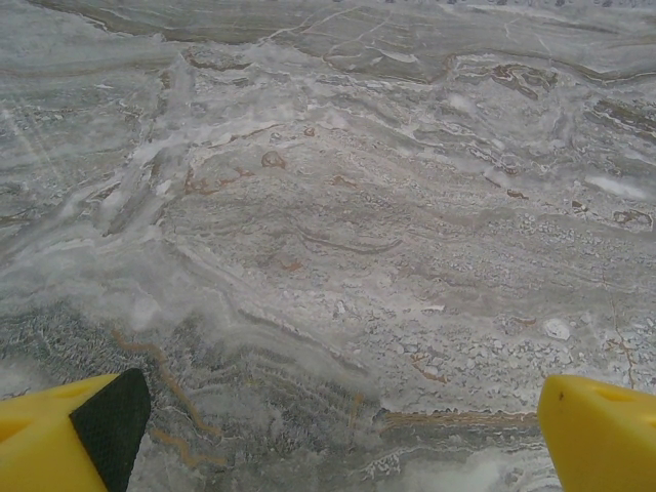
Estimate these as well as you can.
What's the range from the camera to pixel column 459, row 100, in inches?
Around 11.0in.
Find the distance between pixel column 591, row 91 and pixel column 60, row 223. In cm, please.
It's about 36.0cm.
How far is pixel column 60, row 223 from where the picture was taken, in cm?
It's 19.7cm away.
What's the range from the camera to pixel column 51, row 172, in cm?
Depth: 21.8cm.
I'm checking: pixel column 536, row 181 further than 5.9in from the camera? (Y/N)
Y
